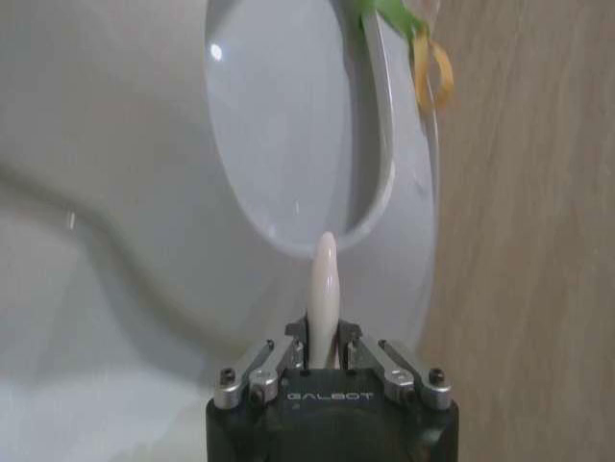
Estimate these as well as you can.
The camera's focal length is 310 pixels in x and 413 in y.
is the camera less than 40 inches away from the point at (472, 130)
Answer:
yes
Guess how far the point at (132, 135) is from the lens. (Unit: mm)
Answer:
180
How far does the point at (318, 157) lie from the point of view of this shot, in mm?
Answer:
336
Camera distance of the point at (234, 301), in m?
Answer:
0.244
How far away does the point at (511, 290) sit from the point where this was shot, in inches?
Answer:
21.4
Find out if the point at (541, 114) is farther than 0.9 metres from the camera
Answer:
no
